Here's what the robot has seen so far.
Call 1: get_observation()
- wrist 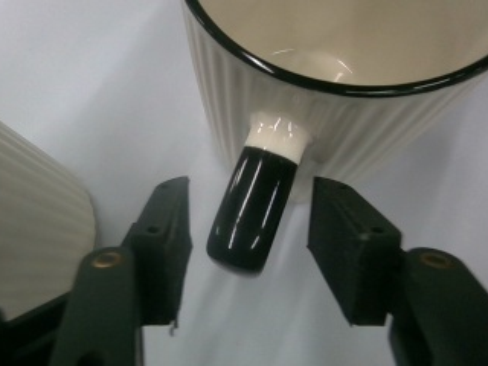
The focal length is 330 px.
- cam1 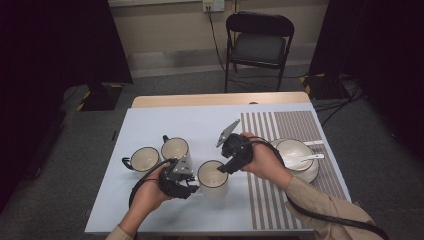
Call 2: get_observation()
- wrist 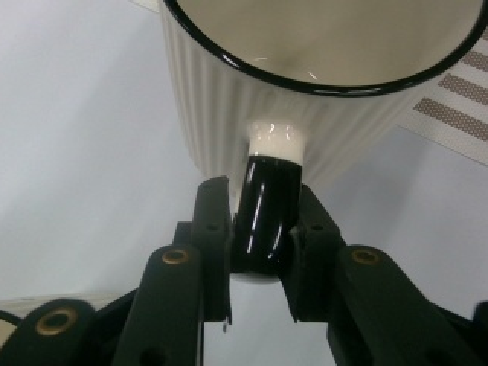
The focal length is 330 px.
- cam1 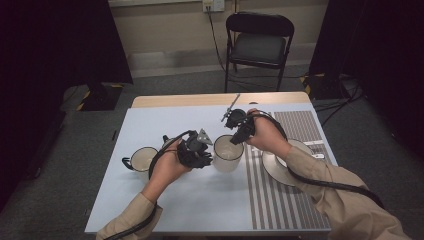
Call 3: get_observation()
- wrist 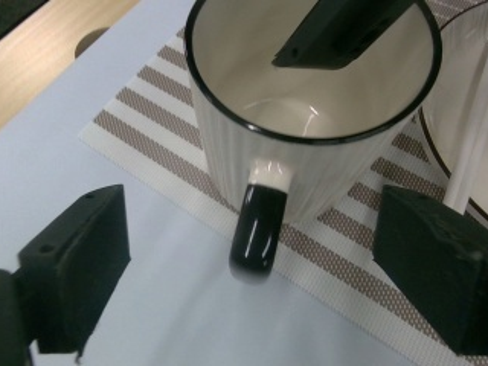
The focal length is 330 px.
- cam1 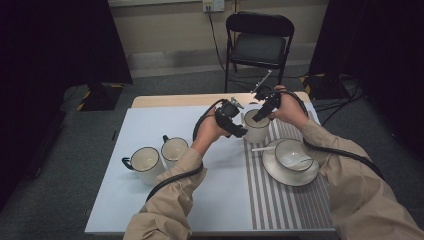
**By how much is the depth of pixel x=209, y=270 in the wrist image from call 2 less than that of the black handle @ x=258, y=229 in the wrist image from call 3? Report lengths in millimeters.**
31

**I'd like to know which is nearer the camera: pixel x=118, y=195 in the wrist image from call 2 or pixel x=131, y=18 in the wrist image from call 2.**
pixel x=118, y=195 in the wrist image from call 2

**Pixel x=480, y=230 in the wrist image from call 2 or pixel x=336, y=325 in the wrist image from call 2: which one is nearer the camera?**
pixel x=336, y=325 in the wrist image from call 2

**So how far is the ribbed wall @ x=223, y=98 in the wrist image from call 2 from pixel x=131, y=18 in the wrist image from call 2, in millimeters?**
213

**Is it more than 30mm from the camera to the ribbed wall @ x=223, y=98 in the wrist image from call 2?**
yes

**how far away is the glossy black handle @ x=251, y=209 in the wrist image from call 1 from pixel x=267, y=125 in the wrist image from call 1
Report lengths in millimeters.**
21

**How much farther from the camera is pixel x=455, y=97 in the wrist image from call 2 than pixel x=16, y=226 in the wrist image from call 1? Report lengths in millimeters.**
126

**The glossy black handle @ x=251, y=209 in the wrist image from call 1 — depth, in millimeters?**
76

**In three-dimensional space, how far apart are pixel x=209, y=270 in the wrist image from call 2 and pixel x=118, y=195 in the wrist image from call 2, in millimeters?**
150

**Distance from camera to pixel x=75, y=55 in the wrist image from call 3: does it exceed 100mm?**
yes

